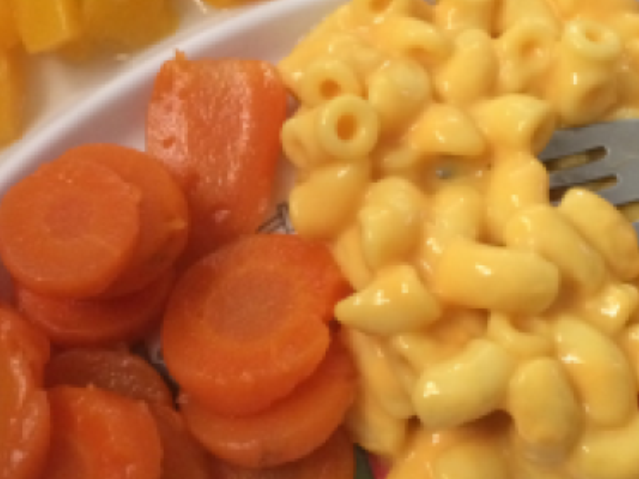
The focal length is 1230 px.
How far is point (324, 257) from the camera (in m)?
0.214
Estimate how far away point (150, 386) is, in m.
0.207
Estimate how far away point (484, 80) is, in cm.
21.3
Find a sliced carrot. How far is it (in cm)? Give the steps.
Position in the image: (219, 142)
Opposite edges: (212, 59), (226, 242)
Size in the image = √((226 − 212)² + (242 − 59)²) = 184 px
True size ≈ 3.3 cm
Depth = focal length × true size / size in the image = 1230 × 3.3 / 184 = 22.1 cm
